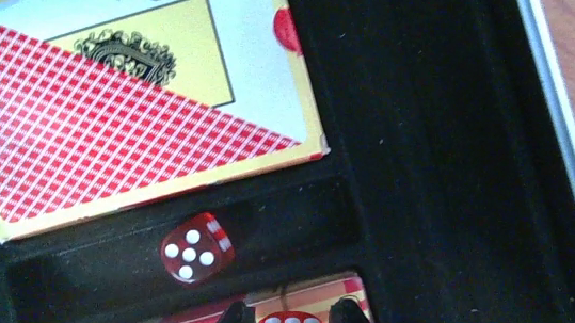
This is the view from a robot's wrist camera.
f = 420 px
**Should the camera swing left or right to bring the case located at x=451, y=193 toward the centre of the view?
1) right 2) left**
1) right

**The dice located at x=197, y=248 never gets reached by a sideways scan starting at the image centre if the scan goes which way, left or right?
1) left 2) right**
2) right

